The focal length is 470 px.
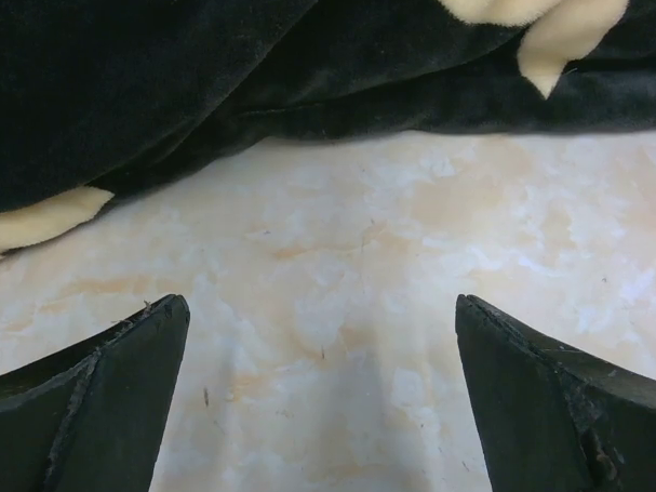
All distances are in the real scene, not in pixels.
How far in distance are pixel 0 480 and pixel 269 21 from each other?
18.7 centimetres

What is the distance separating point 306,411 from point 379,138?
0.547 ft

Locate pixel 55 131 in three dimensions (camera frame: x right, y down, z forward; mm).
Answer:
(-126, -53, 212)

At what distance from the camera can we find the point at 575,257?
0.23 m

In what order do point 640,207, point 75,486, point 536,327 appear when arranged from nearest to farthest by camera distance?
point 75,486 → point 536,327 → point 640,207

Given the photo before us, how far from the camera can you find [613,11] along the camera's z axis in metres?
0.22

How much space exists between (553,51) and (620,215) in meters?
0.09

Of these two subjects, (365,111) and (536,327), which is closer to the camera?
(536,327)

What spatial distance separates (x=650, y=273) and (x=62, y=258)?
305mm

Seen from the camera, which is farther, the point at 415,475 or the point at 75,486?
the point at 415,475

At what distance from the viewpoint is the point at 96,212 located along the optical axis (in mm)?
274

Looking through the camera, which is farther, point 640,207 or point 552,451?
point 640,207

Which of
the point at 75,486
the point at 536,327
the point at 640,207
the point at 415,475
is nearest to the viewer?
the point at 75,486

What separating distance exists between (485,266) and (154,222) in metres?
0.18

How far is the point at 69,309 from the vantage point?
24.0 cm

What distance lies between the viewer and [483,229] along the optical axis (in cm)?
24.4

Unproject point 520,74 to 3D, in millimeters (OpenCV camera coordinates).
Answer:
(105, -94, 256)

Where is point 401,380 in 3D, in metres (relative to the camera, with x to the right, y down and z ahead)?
(0.032, 0.059, 0.206)

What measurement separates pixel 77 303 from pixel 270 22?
0.562 feet

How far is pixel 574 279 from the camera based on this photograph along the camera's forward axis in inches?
8.81

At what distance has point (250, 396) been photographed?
208 millimetres

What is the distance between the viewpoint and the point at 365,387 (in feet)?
0.67

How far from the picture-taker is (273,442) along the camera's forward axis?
19.6 centimetres
